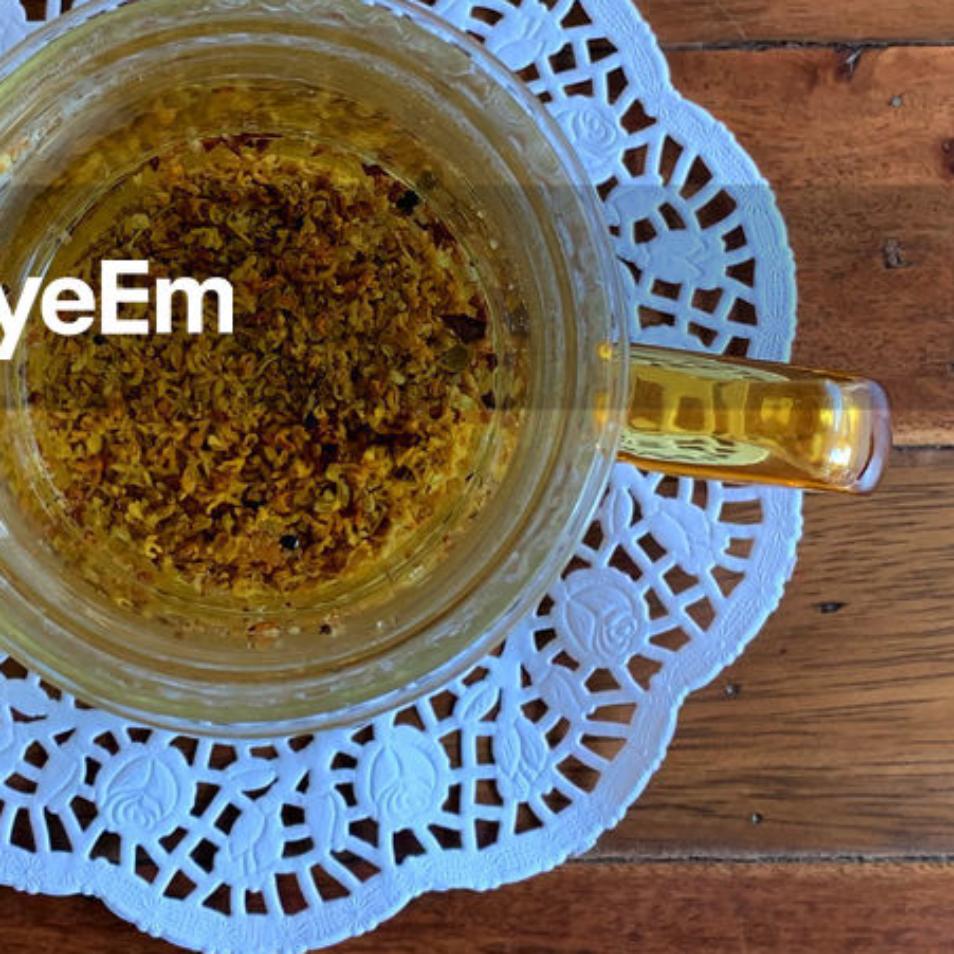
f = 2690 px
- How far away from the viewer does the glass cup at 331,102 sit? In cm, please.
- 41.2 cm
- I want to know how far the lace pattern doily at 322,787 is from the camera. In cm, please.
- 43.6 cm
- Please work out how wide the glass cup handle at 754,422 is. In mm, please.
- 17 mm
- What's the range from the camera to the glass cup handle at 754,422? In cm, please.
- 36.9 cm
